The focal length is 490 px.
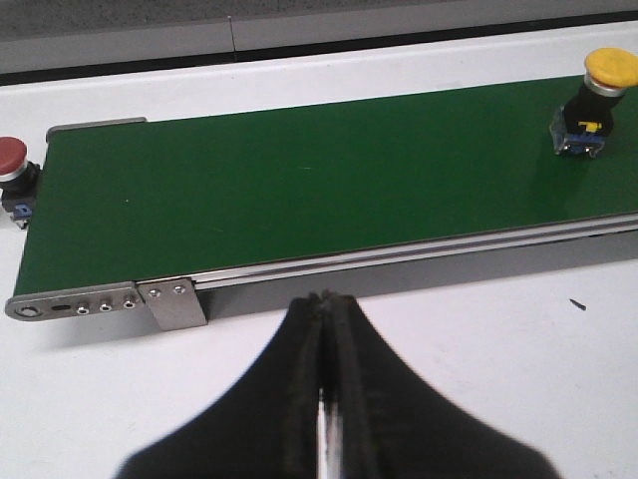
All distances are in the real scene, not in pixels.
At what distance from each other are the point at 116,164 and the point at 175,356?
152 mm

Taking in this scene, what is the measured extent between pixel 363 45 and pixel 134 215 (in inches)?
14.10

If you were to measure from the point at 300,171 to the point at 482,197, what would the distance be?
13.5 cm

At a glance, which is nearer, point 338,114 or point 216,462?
point 216,462

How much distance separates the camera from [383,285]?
39.4 centimetres

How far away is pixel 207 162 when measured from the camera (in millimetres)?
377

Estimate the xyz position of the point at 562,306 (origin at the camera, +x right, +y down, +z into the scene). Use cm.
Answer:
(18.9, 7.0, 38.4)

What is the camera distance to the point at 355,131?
397mm

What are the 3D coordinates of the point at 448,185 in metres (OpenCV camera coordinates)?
(0.095, -0.024, 0.363)

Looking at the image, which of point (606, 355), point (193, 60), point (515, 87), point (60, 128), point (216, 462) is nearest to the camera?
point (216, 462)

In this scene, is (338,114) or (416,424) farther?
(338,114)

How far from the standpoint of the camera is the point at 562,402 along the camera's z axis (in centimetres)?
34.0

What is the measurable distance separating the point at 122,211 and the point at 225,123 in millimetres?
110

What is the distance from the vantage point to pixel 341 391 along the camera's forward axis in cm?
7.6

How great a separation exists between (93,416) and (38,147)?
0.28 m

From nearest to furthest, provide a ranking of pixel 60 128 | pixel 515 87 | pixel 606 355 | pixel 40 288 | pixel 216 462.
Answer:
pixel 216 462, pixel 40 288, pixel 606 355, pixel 60 128, pixel 515 87

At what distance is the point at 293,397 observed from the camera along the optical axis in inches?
2.78

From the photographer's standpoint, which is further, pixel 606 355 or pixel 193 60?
pixel 193 60

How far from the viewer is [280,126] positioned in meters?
0.40

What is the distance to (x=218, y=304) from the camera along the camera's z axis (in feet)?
1.25

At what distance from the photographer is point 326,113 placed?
408mm

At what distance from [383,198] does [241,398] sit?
29.4 centimetres

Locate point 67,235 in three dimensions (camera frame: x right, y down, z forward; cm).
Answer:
(-17.3, 1.2, 33.7)
